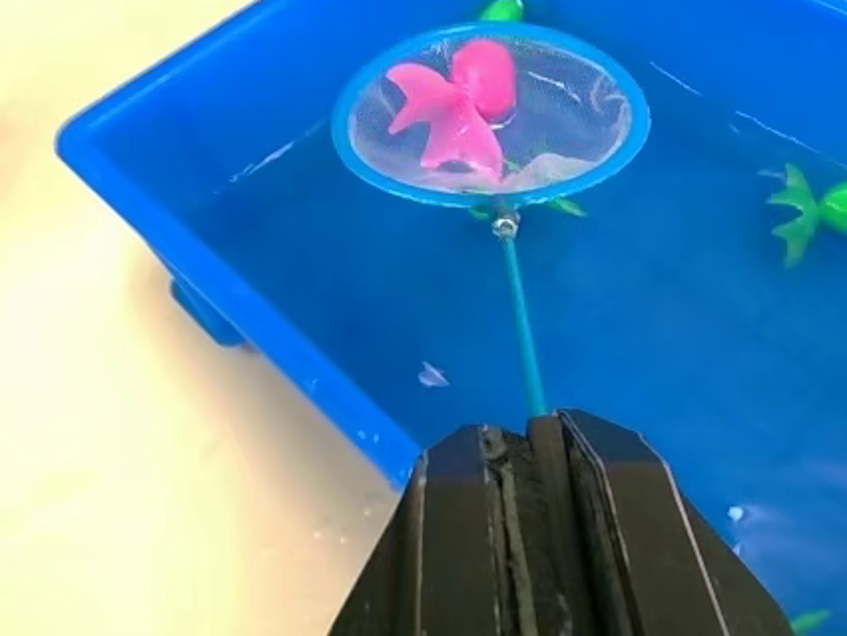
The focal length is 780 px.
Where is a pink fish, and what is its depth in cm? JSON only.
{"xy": [459, 106], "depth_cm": 22.5}
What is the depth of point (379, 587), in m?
0.064
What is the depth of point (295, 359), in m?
0.186
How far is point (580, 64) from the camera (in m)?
0.221
